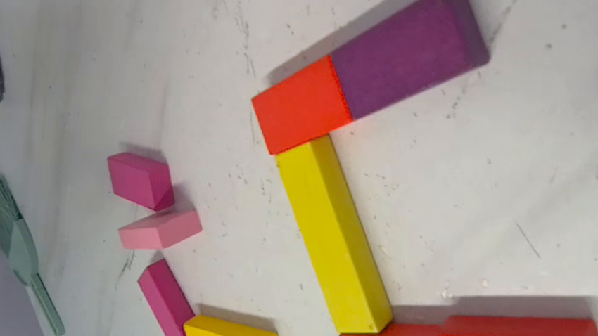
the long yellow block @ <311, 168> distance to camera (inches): 9
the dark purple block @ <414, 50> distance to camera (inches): 7
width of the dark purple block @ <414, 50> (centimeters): 3
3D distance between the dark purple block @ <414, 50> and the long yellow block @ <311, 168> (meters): 0.08
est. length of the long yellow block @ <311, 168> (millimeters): 89
